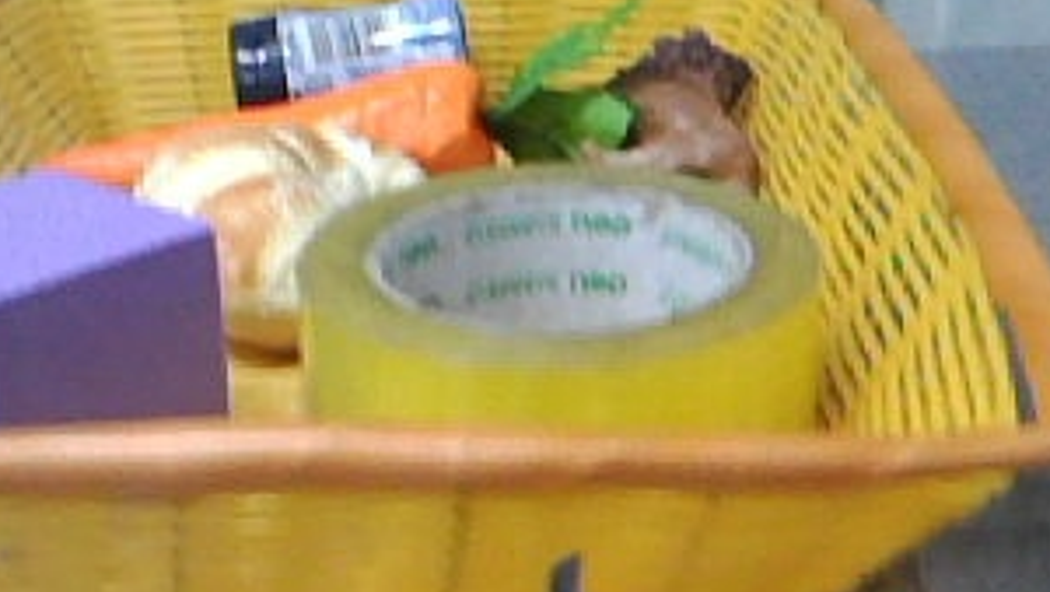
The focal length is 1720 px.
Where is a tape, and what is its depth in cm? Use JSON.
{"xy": [558, 292], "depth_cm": 40.8}
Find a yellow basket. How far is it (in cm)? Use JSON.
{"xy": [89, 36], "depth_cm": 61.6}
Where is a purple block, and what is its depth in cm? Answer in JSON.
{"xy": [29, 299], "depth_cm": 33.3}
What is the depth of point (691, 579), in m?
0.297
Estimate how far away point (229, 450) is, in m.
0.268
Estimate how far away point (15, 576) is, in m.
0.291
